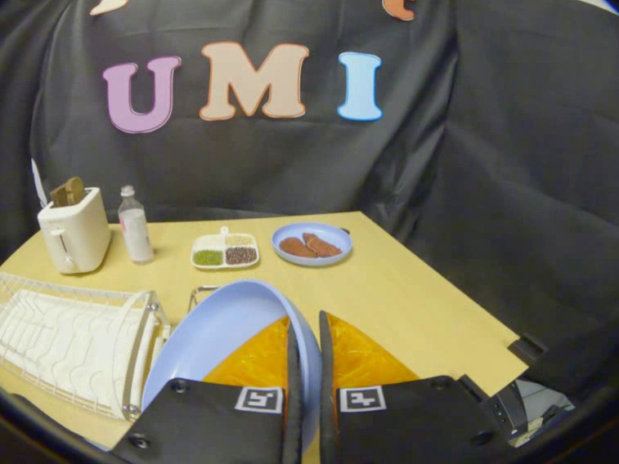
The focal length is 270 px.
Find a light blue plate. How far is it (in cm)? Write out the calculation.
Location: (330, 234)
Endpoints: (272, 244), (352, 244)
Size in pixels = 352 - 272 = 80 px
True size ~ 19.9 cm
Distance from the camera = focal length * true size / size in pixels = 270 * 19.9 / 80 = 67.2 cm
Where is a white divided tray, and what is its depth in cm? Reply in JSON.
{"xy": [239, 242], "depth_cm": 64.6}
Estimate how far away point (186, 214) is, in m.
0.880
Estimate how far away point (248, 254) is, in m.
0.598
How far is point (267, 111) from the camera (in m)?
0.820
